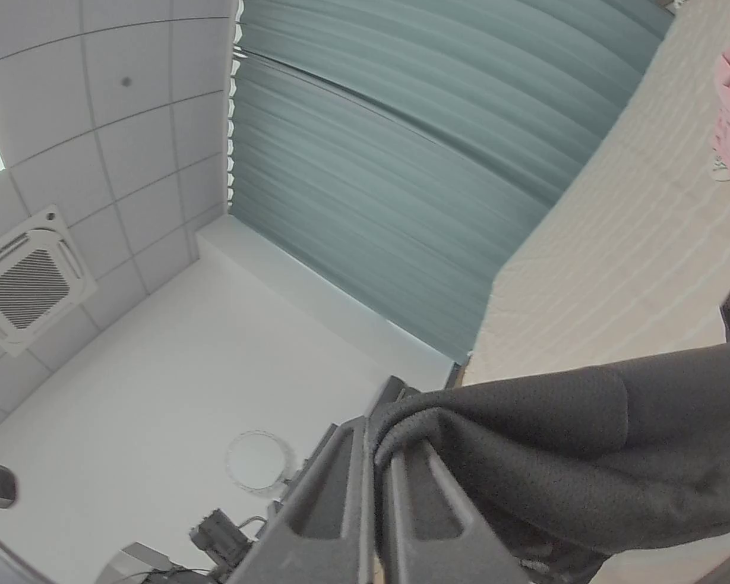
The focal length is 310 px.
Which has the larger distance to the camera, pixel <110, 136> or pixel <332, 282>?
pixel <332, 282>
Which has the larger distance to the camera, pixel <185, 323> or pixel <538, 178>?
pixel <185, 323>
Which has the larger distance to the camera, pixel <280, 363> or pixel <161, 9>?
pixel <280, 363>
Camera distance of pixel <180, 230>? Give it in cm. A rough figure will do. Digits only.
272
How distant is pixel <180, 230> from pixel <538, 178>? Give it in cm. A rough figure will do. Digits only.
306
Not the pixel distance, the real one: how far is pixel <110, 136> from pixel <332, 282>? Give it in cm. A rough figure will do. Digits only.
223
